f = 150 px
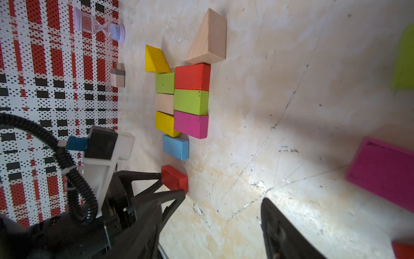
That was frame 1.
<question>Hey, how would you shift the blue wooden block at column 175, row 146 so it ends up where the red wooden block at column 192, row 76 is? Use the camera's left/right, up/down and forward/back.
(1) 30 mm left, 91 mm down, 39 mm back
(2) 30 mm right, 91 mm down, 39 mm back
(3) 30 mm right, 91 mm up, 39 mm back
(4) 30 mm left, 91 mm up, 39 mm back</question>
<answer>(3) 30 mm right, 91 mm up, 39 mm back</answer>
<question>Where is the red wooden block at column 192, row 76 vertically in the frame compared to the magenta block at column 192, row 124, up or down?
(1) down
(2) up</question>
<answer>(2) up</answer>
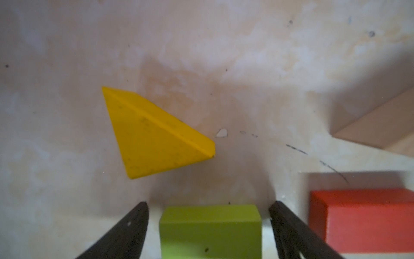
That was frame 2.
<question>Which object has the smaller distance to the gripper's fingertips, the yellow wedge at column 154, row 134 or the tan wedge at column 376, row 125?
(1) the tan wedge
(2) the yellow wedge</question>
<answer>(2) the yellow wedge</answer>
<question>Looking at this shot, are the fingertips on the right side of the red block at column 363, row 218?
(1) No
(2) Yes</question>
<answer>(1) No</answer>
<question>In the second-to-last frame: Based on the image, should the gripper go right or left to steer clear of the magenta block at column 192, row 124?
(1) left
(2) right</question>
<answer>(2) right</answer>
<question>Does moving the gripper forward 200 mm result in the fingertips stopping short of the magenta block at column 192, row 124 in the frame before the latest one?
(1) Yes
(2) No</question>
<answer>(2) No</answer>
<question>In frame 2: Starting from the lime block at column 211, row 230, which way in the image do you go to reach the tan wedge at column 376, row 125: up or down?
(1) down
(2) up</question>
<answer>(2) up</answer>
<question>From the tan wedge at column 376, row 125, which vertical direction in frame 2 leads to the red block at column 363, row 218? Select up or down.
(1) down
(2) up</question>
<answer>(1) down</answer>
